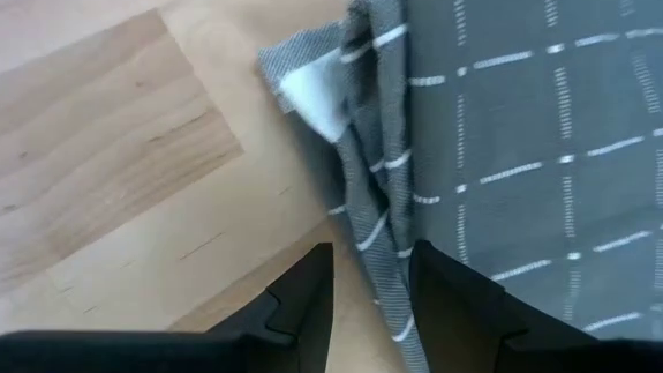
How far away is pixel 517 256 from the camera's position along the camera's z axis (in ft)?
0.389

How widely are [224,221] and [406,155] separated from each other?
0.054 meters

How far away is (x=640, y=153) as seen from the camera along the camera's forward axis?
0.125 m

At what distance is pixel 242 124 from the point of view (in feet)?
0.347

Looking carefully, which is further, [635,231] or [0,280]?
[635,231]

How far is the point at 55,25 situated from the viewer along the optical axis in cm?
9.1

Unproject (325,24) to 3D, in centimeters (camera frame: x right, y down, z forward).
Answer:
(-0.2, -4.8, 11.3)

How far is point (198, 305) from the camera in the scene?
10.3cm

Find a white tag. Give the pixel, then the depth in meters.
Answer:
[314,98], 0.102 meters

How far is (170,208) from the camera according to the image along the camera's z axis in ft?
0.327

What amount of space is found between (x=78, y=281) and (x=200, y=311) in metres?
0.031

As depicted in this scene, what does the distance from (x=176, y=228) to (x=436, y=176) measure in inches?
2.90

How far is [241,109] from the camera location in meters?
0.106

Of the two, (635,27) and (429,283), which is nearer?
(429,283)

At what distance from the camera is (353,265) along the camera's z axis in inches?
4.65

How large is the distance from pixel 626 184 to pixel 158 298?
0.494 feet

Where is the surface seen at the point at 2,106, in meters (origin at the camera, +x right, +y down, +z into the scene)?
(-0.078, -0.019, 0.087)
